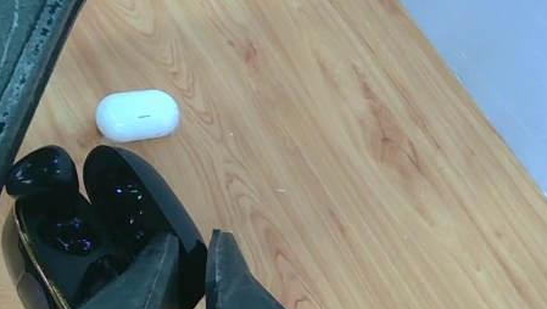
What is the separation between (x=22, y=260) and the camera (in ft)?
0.441

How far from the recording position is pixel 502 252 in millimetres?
531

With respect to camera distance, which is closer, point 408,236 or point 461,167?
point 408,236

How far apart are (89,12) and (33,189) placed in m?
0.363

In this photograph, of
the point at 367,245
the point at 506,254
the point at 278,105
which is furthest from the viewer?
the point at 506,254

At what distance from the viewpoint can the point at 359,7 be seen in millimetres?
621

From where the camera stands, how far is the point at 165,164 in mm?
415

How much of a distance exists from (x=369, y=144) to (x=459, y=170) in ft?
0.348

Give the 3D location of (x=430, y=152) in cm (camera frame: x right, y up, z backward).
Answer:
(15.7, 0.1, -55.5)

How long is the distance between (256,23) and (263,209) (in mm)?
205

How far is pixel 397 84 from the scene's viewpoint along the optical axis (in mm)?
584

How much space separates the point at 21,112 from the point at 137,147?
13.40 inches

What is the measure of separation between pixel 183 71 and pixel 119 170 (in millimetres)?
335

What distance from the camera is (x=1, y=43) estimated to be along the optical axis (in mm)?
76

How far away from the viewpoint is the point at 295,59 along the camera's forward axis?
53.7 centimetres

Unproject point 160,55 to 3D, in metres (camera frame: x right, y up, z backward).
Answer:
(-0.103, 0.089, -0.466)

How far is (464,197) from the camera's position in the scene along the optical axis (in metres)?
0.545

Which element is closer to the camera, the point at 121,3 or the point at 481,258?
the point at 121,3

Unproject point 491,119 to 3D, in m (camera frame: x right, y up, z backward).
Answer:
(0.241, 0.038, -0.621)

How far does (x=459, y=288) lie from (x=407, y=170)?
0.119 m

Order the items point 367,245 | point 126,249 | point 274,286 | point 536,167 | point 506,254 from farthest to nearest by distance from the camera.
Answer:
point 536,167
point 506,254
point 367,245
point 274,286
point 126,249

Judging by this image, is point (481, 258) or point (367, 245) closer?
point (367, 245)

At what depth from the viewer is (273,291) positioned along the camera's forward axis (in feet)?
1.325
